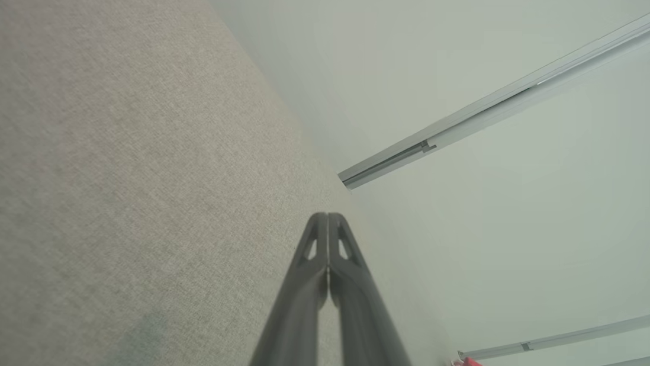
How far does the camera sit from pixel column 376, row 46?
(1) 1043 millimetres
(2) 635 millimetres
2
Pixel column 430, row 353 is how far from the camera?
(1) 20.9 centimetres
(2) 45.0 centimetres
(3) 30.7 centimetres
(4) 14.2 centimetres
2
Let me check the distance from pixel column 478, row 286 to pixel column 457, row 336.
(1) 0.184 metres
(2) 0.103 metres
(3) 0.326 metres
3
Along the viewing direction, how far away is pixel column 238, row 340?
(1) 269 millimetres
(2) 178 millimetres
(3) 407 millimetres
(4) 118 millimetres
2
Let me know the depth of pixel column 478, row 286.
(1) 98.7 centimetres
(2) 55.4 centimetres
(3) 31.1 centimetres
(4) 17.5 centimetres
1
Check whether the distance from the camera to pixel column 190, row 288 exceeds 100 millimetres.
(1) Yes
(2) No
1
